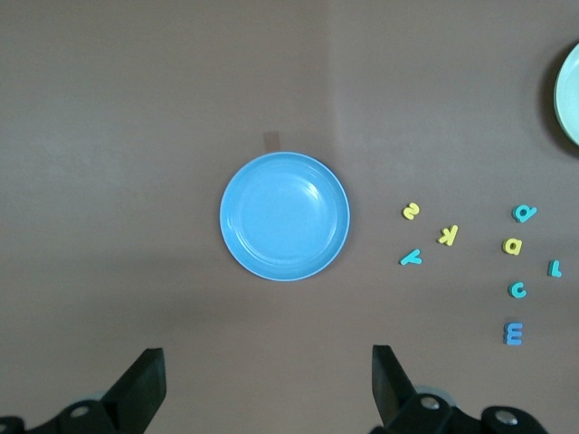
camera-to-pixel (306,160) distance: 54 cm.
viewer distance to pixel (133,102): 54 cm.
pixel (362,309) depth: 57 cm.
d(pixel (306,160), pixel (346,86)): 13 cm.
